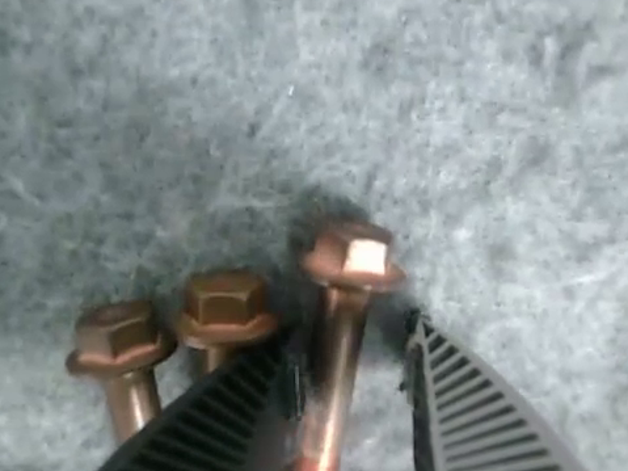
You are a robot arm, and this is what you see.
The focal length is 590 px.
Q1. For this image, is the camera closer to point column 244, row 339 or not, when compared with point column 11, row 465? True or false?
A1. True.

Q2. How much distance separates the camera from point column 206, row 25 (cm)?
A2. ~11.1 cm.

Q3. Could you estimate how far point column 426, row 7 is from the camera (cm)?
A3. ~10.8 cm.

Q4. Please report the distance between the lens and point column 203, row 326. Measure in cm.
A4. ~10.7 cm.

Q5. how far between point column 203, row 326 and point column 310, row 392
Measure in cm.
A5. ~2.5 cm.

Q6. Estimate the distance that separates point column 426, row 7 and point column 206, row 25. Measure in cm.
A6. ~4.0 cm.

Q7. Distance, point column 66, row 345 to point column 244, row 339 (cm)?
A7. ~4.1 cm.

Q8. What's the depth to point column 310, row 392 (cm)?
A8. ~11.4 cm.

